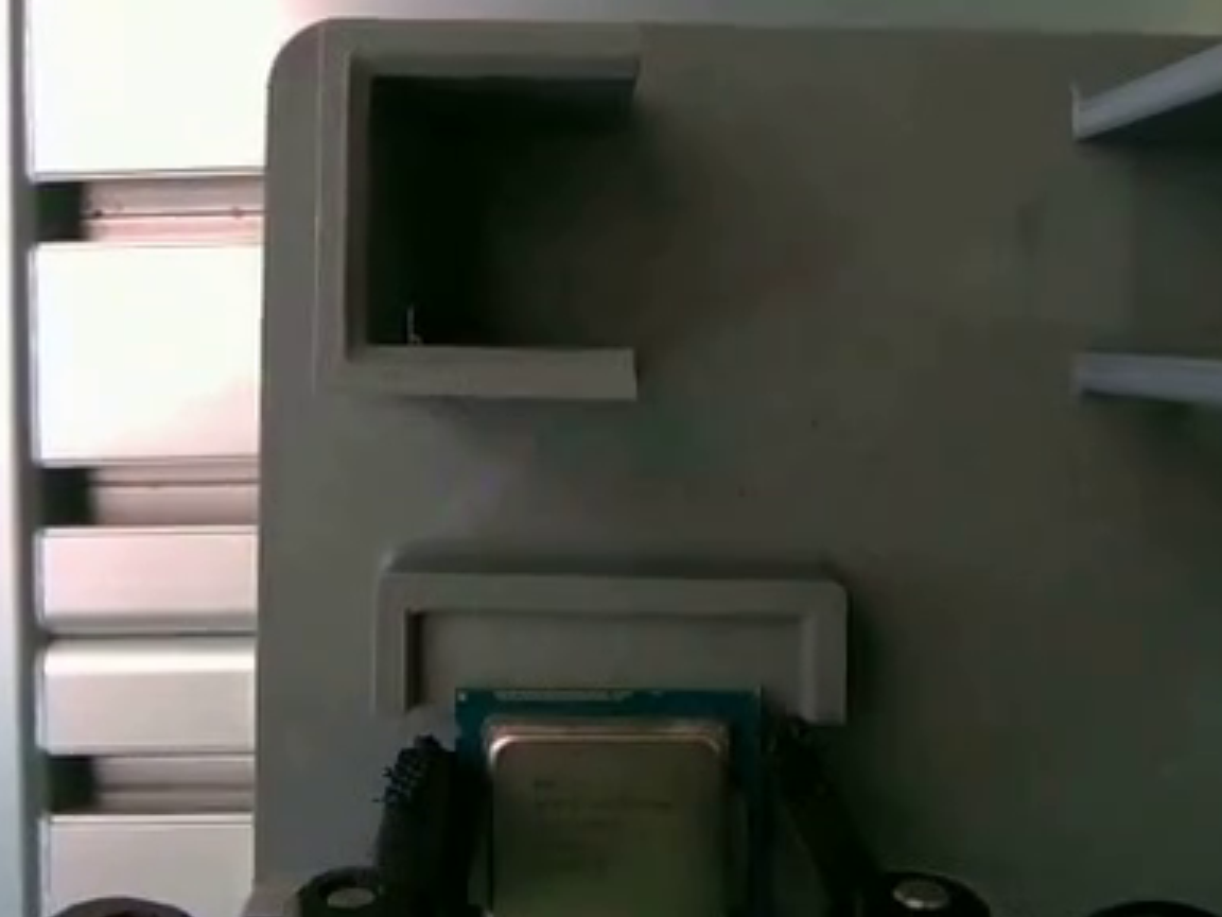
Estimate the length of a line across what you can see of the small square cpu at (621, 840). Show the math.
Physical size ≈ 3.1 cm
Opposite edges: (488, 840), (752, 840)
Size in pixels = 752 − 488 = 264 px
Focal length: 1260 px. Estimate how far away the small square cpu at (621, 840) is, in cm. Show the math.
Distance = focal length × physical size / size in pixels = 1260 × 3.1 / 264 = 14.8 cm
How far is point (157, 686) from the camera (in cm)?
17.6
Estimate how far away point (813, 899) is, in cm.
12.1
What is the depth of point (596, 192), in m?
0.168
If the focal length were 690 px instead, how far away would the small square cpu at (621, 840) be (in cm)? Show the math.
Distance = focal length × physical size / size in pixels = 690 × 3.1 / 264 = 8.1 cm
